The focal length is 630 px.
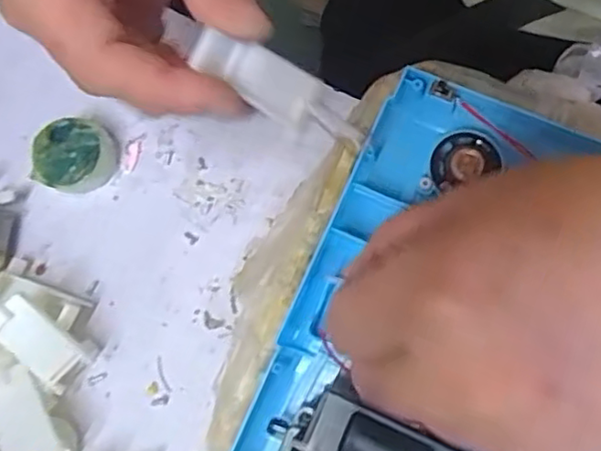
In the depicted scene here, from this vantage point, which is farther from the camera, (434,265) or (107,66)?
(107,66)

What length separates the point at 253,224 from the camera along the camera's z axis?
0.985 ft

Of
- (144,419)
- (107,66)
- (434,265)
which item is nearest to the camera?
(434,265)

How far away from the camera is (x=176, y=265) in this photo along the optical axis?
0.989ft

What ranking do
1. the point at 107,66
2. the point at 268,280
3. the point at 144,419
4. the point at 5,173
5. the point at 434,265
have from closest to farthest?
1. the point at 434,265
2. the point at 107,66
3. the point at 268,280
4. the point at 144,419
5. the point at 5,173

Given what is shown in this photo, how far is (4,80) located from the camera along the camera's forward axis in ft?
1.107

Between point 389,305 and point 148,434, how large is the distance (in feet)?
0.535

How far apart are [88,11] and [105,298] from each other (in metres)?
0.148

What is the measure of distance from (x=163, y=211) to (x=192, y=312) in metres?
0.048

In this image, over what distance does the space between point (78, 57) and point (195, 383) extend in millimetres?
154

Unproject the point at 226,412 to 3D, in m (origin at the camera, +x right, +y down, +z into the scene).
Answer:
(-0.024, 0.065, 0.253)

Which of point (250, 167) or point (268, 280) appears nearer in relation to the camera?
point (268, 280)

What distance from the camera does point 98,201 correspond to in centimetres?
31.3

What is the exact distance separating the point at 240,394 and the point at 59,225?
0.409 ft

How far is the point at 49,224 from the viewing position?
31.5cm

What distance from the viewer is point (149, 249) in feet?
1.001

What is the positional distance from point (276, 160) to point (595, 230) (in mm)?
174

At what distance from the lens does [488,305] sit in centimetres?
15.0

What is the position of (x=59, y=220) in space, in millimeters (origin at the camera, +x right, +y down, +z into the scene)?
(-106, -6, 315)

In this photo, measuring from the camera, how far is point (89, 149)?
0.302 metres

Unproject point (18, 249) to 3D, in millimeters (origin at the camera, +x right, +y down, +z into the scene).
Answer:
(-122, 7, 315)

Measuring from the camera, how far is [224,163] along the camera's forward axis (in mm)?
307
